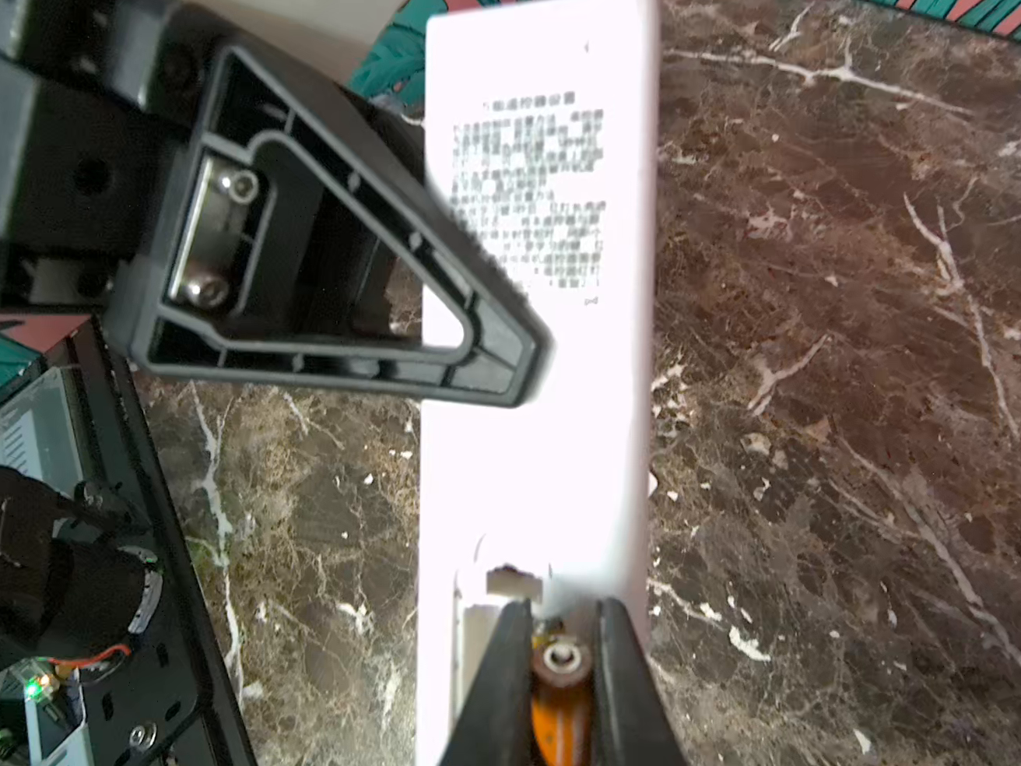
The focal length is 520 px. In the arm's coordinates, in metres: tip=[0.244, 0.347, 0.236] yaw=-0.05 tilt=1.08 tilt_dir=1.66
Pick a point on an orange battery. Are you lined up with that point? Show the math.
Orange battery: pixel (556, 704)
Where the gripper would land if lowered vertically: (559, 634)
Offset right in the picture ~ 0.004 m
Offset up in the picture ~ -0.011 m
Picture right, in the arm's axes = (cos(yaw), sin(yaw)) = (cos(-0.05), sin(-0.05)) = (0.999, -0.050)
Picture up, in the arm's axes = (-sin(yaw), cos(yaw)) = (0.050, 0.999)
Move = offset right * picture right + offset up * picture up = 0.004 * (0.999, -0.050) + (-0.011) * (0.050, 0.999) = (0.003, -0.011) m
Goal = tip + move = (0.244, 0.347) + (0.003, -0.011) = (0.247, 0.336) m
Length of the move = sqrt(0.003**2 + (-0.011)**2) = 0.011 m
Lined up (within 0.02 m)? 0.011 < 0.02, so yes
